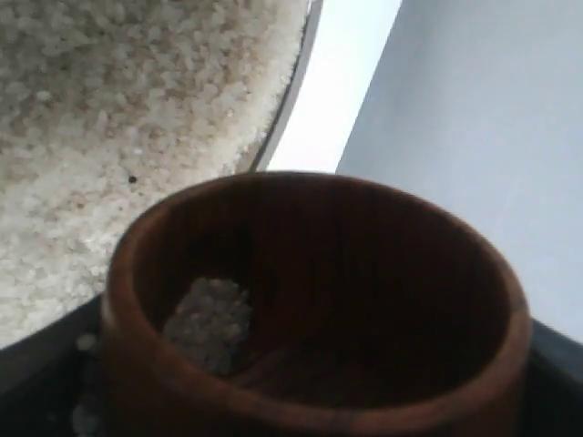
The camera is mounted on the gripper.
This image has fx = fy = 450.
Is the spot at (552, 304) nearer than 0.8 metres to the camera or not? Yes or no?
Yes
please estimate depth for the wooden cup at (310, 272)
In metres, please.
0.121 metres
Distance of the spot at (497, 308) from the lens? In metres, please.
0.086 metres
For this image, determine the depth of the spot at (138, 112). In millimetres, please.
139 millimetres
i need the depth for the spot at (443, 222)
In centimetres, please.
10.3 centimetres
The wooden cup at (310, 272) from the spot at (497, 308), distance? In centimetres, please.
4.9 centimetres
